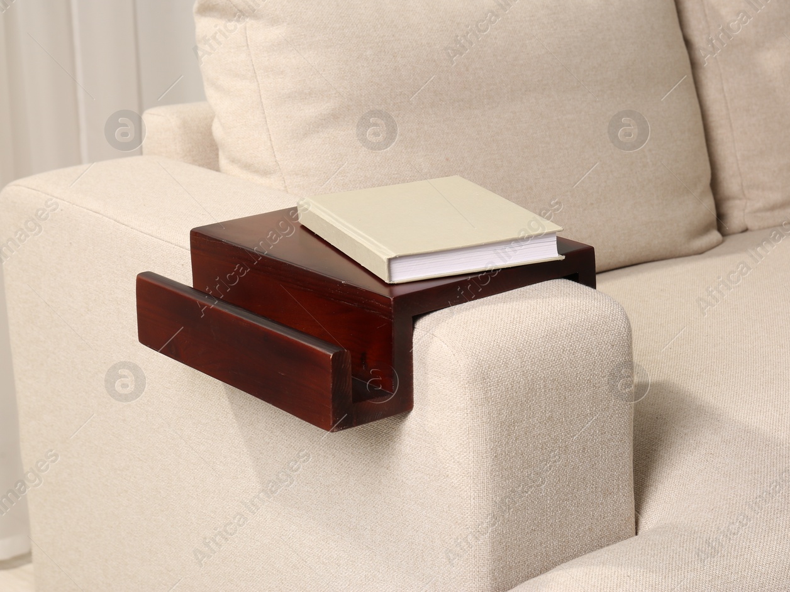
What's the 3D distance the dark wood table at (309, 317) to the sofa back cushion at (466, 87)? (in m)
0.54 m
Along its longest axis, how long is the cream book cover? (in m)
0.24 m
Which one is less deep in the scene, the book spine or the sofa back cushion at (466, 87)?
the book spine
How long is the dark wood table at its longest point? (in m)
0.42 m
